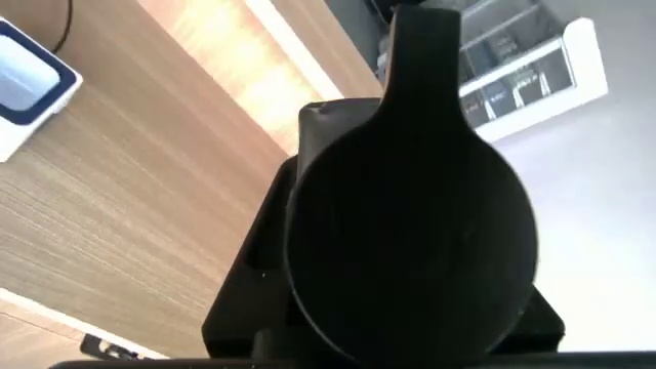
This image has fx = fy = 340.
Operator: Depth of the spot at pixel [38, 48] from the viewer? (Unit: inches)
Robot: 14.3 inches
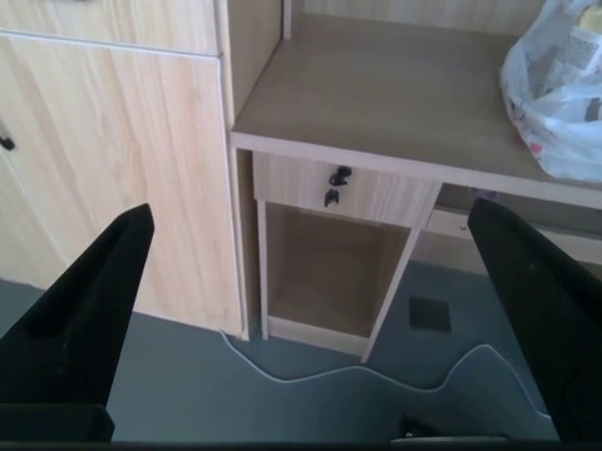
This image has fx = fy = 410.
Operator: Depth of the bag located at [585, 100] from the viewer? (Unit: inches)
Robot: 20.4 inches
